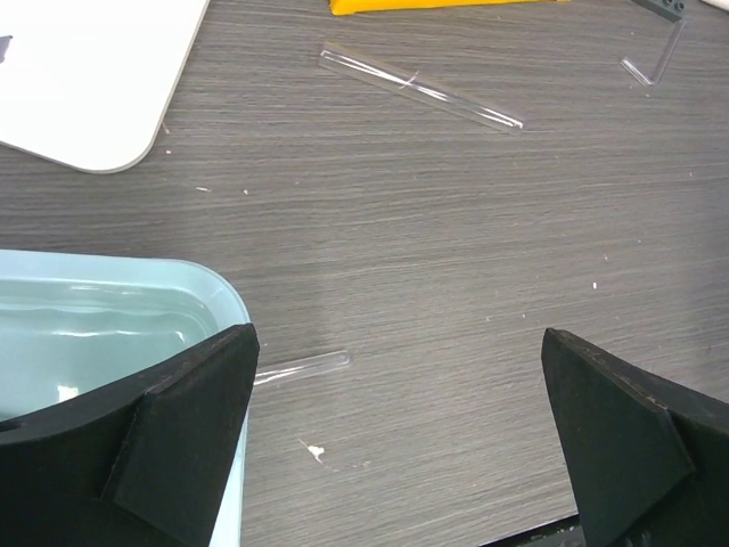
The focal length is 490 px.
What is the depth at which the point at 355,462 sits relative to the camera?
1.168 ft

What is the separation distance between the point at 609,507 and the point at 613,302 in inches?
14.90

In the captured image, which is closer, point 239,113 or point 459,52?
point 239,113

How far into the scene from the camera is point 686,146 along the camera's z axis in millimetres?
473

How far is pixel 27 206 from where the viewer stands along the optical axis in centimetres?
31.9

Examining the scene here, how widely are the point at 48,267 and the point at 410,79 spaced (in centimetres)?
30.1

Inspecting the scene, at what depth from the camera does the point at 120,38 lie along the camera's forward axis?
0.34 m

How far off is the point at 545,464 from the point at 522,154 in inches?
10.40

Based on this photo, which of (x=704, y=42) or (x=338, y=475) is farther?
(x=704, y=42)

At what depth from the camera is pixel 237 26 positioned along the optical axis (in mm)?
364

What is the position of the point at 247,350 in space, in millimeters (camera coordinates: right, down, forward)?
(-33, 22, 144)

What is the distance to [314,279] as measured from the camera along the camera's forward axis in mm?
361

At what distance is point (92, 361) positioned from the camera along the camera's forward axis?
0.32 metres

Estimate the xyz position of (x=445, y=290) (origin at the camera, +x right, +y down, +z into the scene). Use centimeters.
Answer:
(6.5, 1.3, 38.7)

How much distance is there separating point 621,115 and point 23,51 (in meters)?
0.48

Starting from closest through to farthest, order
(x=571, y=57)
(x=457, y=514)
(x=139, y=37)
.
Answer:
(x=139, y=37), (x=457, y=514), (x=571, y=57)

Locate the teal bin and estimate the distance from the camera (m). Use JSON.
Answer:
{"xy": [60, 308], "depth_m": 0.306}

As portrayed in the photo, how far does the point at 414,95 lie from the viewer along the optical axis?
0.40 metres
